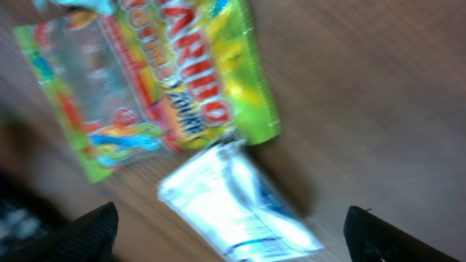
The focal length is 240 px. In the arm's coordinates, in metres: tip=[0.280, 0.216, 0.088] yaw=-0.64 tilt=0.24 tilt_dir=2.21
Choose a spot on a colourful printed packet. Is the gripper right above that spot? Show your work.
Colourful printed packet: at (148, 70)
Where the gripper would land: (258, 137)
Offset right in the image ≈ -0.077 m
Offset up in the image ≈ 0.047 m
Image right, in the arm's axes = (cos(yaw), sin(yaw)) = (cos(-0.64), sin(-0.64)) = (0.802, -0.597)
Image up, in the arm's axes = (-sin(yaw), cos(yaw)) = (0.597, 0.802)
Move = offset right * image right + offset up * image up = -0.077 * (0.802, -0.597) + 0.047 * (0.597, 0.802) = (-0.034, 0.084) m
Goal = tip + move = (0.280, 0.216) + (-0.034, 0.084) = (0.246, 0.300) m
Distance to move = sqrt((-0.034)^2 + 0.084^2) = 0.091 m
Lined up (within 0.02 m)? 0.091 >= 0.02, so no
